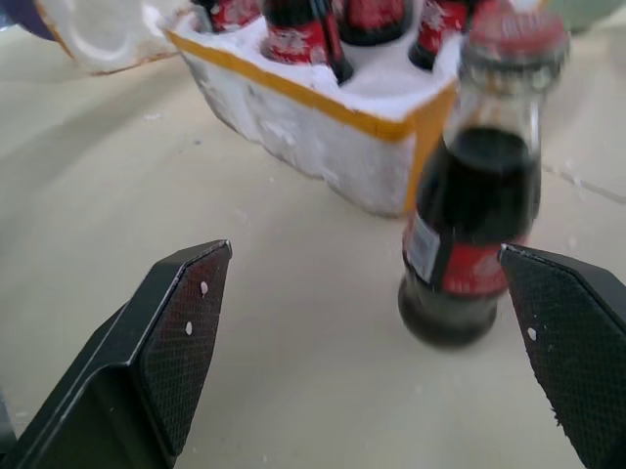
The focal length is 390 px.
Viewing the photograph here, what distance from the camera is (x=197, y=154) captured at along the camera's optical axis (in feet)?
1.255

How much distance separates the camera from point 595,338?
65 millimetres

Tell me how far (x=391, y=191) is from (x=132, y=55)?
1.347 ft

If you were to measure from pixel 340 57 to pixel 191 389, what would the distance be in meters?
0.265

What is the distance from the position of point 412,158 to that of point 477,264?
0.093m

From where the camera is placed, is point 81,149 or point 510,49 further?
point 81,149

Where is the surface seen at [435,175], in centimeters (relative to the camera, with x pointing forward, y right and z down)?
(15.2, 5.0, -2.3)

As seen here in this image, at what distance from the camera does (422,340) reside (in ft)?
0.772

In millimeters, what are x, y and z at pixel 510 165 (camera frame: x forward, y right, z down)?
(135, 71, -24)

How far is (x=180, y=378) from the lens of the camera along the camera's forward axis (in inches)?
2.72

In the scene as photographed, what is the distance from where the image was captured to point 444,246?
0.159 metres

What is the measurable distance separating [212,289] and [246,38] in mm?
257

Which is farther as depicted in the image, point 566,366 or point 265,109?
point 265,109

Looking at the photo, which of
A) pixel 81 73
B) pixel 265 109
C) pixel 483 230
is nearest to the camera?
pixel 483 230

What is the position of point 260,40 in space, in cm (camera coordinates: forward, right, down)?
(28.6, -3.6, -14.4)

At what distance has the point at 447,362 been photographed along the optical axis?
0.746 feet

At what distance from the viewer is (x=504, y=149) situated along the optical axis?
13.3 centimetres

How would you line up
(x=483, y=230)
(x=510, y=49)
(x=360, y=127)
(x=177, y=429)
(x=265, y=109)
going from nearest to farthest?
(x=177, y=429), (x=510, y=49), (x=483, y=230), (x=360, y=127), (x=265, y=109)

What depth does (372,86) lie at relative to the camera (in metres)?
0.277

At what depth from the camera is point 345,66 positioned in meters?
0.288

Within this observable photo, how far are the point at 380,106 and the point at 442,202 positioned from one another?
0.280 ft

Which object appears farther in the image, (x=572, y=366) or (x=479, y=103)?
(x=479, y=103)

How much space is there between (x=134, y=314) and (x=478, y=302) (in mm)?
159
